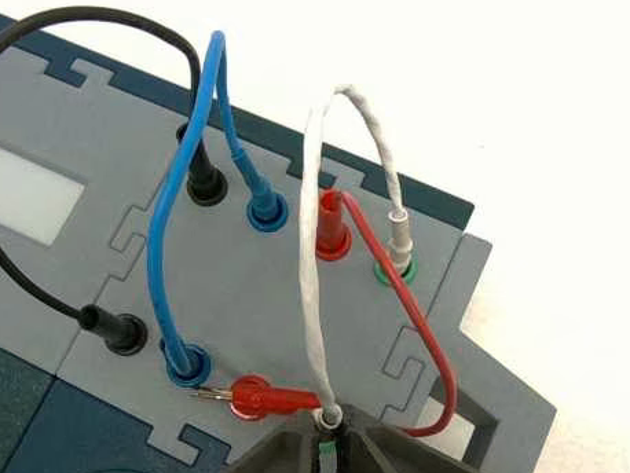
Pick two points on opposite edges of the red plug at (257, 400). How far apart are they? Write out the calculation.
Actual size ≈ 1.4 cm
Opposite edges: (253, 375), (261, 418)
Size in pixels = √((261 − 253)² + (418 − 375)²) = 44 px
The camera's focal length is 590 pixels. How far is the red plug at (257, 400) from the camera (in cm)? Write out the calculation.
Depth = focal length × actual size ÷ size in pixels = 590 × 1.4 ÷ 44 = 18.8 cm
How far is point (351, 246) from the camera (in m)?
0.193
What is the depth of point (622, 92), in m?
0.292
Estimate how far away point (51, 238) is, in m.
0.201
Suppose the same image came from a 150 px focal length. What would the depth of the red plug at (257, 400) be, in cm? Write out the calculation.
Depth = focal length × actual size ÷ size in pixels = 150 × 1.4 ÷ 44 = 4.8 cm
